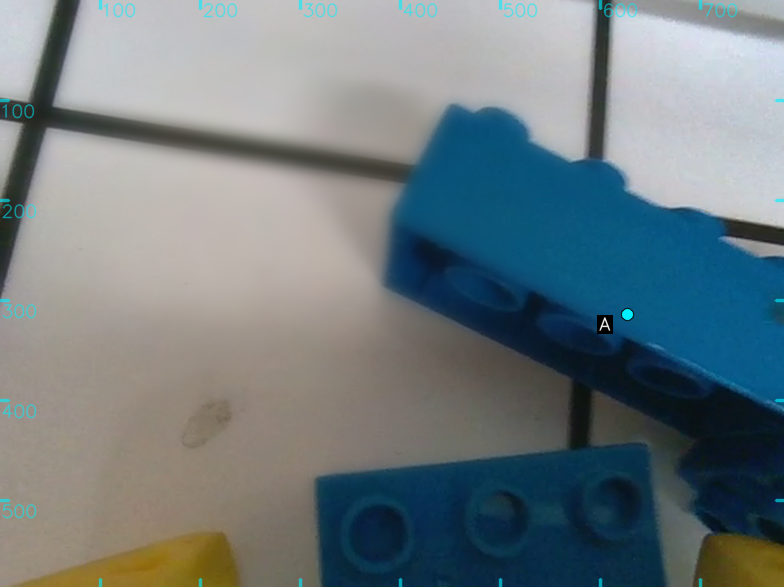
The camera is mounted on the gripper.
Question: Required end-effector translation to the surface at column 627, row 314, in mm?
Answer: It needs 21 mm right, 40 mm up and 5 mm forward.

